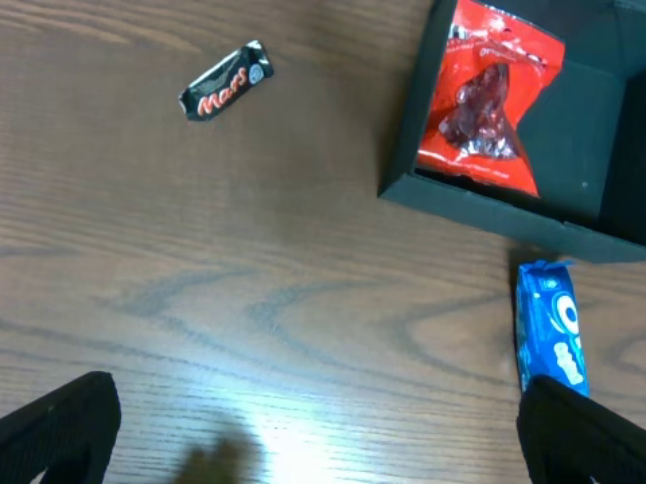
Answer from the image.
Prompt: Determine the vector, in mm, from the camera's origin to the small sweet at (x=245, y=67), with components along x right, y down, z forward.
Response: (-56, -141, 351)

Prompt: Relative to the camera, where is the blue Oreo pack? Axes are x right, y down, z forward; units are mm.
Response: (179, 61, 336)

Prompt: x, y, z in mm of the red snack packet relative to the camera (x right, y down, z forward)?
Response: (147, -142, 342)

